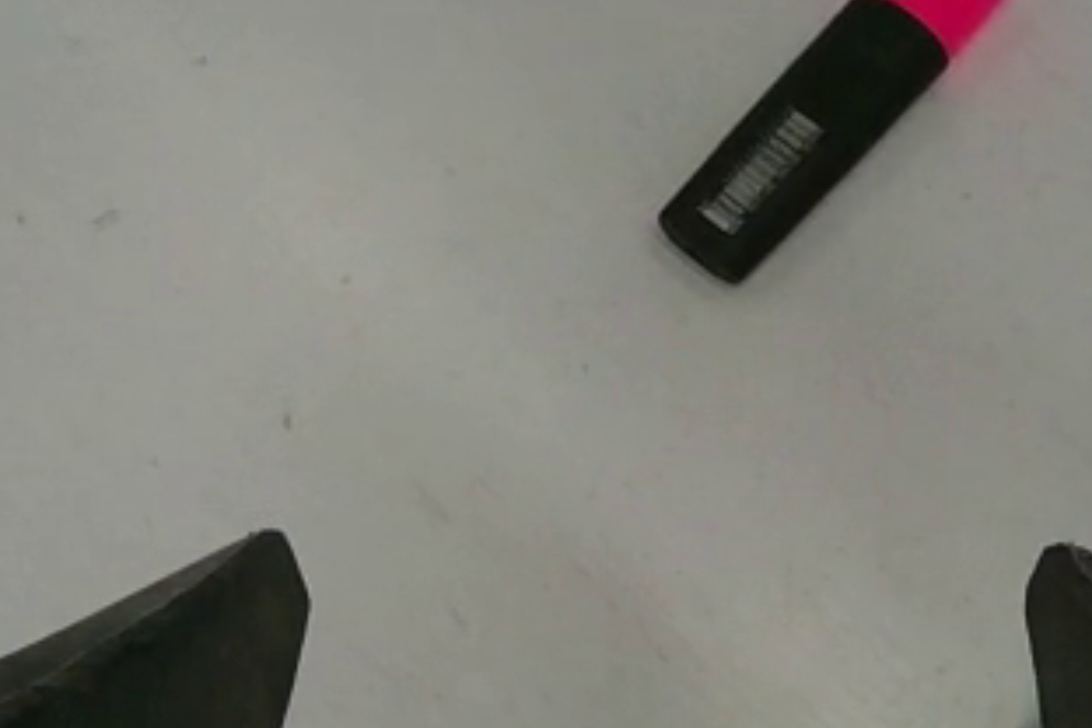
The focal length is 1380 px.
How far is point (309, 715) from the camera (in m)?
0.27
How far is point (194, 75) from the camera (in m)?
0.32
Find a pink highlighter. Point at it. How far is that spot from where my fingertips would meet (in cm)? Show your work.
Where the fingertips would meet: pixel (660, 580), depth ≈ 14.9 cm
Pink highlighter: pixel (894, 40), depth ≈ 30.8 cm
Ahead = object depth − fingertip depth = 30.8 − 14.9 = 15.9 cm
Right of the fingertips ≈ 4.6 cm
Down from the fingertips ≈ -10.4 cm
Distance = √(ahead² + right² + down²) = √(15.9² + 4.6² + (-10.4)²) = 19.5 cm
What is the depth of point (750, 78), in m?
0.32
